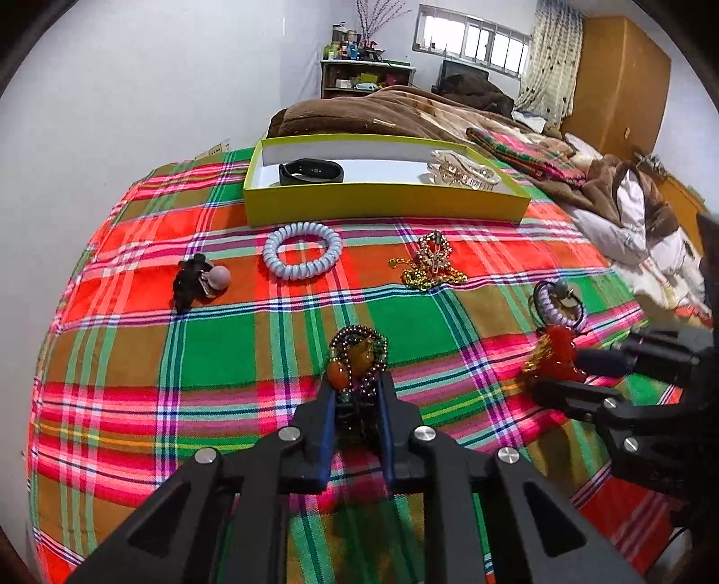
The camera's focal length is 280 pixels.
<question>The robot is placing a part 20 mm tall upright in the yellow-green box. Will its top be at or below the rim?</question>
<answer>Yes</answer>
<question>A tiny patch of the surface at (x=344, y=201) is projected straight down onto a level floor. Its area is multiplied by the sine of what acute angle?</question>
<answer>Approximately 0°</answer>
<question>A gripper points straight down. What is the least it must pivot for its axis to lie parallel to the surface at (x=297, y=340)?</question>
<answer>Approximately 90°</answer>
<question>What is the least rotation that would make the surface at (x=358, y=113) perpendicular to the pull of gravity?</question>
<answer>Approximately 11°</answer>
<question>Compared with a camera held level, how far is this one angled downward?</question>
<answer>Approximately 47°</answer>
